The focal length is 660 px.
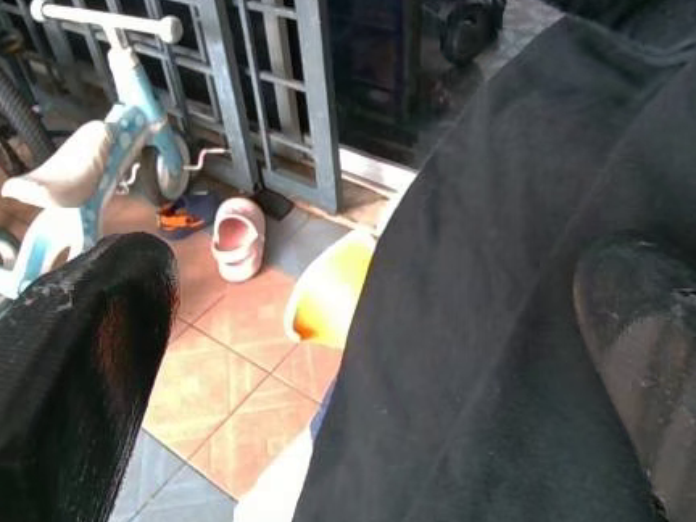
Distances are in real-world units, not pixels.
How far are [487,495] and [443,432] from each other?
19mm

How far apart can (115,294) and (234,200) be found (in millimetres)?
1151

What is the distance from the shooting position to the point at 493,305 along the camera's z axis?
131 mm

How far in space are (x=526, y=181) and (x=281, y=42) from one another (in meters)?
1.007

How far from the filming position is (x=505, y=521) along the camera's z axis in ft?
0.375

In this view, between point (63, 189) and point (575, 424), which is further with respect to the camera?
point (63, 189)

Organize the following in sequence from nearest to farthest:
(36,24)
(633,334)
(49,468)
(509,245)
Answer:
1. (49,468)
2. (633,334)
3. (509,245)
4. (36,24)

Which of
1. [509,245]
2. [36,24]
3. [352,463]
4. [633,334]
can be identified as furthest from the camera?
[36,24]

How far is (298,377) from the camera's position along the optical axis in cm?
104.4

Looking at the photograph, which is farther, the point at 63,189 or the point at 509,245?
the point at 63,189

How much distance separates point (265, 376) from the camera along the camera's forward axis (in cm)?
104.9

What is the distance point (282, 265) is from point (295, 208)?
142 millimetres

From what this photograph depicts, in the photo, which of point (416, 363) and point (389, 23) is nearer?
point (416, 363)

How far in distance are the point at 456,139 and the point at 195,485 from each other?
87.0 centimetres

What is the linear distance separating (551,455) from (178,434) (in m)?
0.963

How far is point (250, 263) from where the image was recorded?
1159 millimetres

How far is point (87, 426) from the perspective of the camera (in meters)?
0.070

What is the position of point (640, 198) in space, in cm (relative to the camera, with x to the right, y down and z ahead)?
(4.9, -1.0, 11.0)

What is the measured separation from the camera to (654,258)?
0.290 ft

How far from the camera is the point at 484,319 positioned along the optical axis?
13.2 centimetres

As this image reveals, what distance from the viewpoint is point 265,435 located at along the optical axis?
98.4 centimetres

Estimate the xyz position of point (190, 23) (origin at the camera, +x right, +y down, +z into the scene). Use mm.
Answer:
(-279, -422, 1142)

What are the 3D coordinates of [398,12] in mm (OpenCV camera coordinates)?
(82, -404, 1046)
